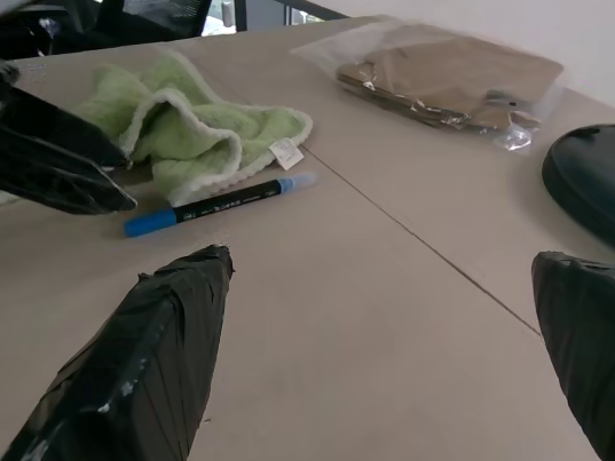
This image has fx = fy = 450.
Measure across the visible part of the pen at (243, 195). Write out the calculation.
True size ≈ 14.8 cm
Edge pixels: (124, 230), (315, 175)
Size in the image = √((315 - 124)² + (230 - 175)²) = 199 px
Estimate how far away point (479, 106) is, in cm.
43.3
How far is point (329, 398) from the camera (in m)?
0.215
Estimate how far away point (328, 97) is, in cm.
48.6
